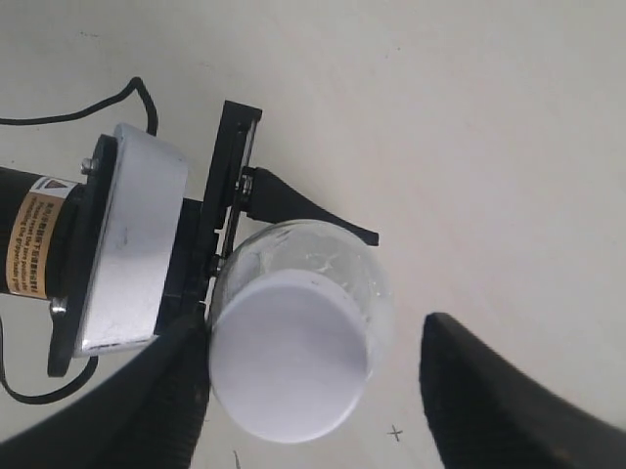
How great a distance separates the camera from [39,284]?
20.8cm

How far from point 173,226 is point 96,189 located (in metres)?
0.026

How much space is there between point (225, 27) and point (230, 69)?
41 mm

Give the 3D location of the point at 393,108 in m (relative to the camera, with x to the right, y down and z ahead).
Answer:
(0.063, -0.083, 0.375)

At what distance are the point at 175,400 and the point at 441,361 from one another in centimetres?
5.5

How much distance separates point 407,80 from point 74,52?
11.43 inches

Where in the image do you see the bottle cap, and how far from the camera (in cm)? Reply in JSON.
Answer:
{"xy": [289, 357], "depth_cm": 11.5}

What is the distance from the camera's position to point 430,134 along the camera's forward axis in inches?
14.40

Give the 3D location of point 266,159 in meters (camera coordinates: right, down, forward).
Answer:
(-0.036, -0.044, 0.378)

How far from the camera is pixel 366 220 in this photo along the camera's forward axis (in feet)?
1.167

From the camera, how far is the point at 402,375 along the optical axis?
0.327m

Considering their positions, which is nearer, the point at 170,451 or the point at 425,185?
the point at 170,451

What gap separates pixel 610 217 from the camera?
344 mm

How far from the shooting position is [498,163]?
13.93 inches

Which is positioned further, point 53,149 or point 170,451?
point 53,149

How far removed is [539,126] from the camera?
0.357 metres

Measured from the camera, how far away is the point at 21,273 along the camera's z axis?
0.669ft

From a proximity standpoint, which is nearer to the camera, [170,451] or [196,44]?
[170,451]
